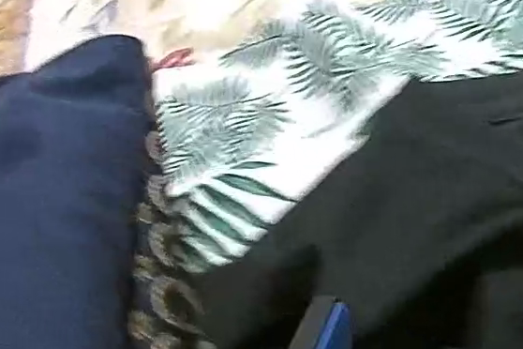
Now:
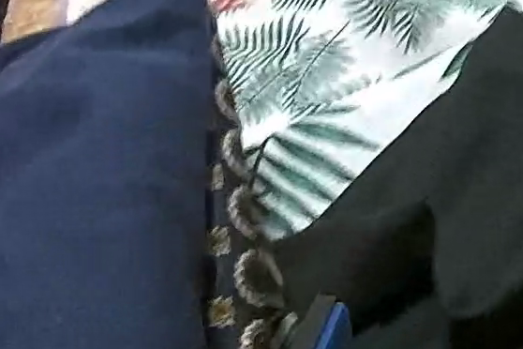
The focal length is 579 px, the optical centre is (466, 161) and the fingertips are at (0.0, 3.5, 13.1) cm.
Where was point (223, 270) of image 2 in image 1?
[143, 291]
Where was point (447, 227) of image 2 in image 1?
[336, 264]
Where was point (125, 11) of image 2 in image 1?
[75, 66]
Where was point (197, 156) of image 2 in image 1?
[127, 194]
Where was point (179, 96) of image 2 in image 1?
[116, 141]
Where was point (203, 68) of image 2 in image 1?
[137, 119]
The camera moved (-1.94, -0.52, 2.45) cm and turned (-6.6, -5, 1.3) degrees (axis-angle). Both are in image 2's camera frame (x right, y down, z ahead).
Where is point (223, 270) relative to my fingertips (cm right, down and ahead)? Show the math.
Match in image 1: (143, 291)
Lens distortion: too large to triangulate
Depth by eye: about 13.6 cm
Right of the camera: about -6.2 cm
Down from the camera: about 2.8 cm
From the fingertips = (right, down, depth) - fingertips = (-6.2, 2.8, 13.6) - (0.0, 3.5, 13.1) = (-6.2, -0.7, 0.5) cm
Would closing now pinch that exact spot? no
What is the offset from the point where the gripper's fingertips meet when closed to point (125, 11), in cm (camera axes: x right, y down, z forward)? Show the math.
Match in image 1: (75, 66)
Lens distortion: too large to triangulate
Depth by eye: about 14.6 cm
Right of the camera: about -10.1 cm
Down from the camera: about -4.4 cm
From the fingertips = (right, down, depth) - fingertips = (-10.1, -4.4, 14.6) - (0.0, 3.5, 13.1) = (-10.1, -7.9, 1.5) cm
Would closing now pinch that exact spot? no
